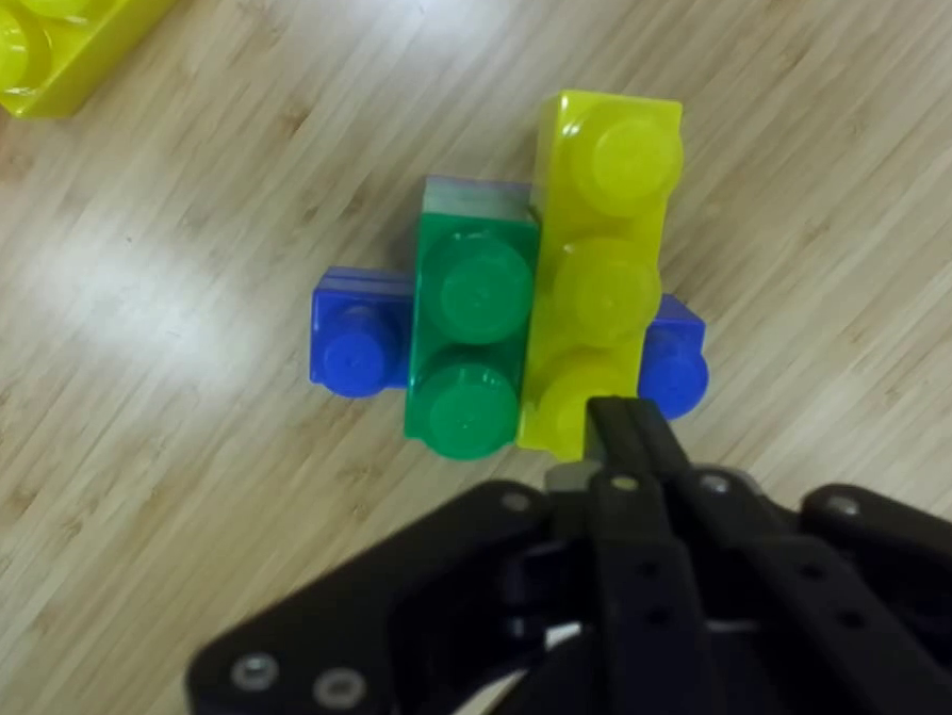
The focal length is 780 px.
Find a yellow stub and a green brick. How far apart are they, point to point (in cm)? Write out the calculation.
Yellow stub: at (610, 147), depth ≈ 17.8 cm
Green brick: at (477, 227), depth ≈ 19.1 cm
Difference across the image ≈ 3.4 cm
Depth difference = 19.1 - 17.8 = 1.3 cm
Straight-line distance = √(difference across the image² + depth difference²) = √(3.4² + 1.3²) = 3.6 cm
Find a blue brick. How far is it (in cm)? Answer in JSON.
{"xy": [364, 296], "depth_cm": 23.0}
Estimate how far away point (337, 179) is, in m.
0.304
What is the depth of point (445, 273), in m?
0.182
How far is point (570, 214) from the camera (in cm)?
18.9
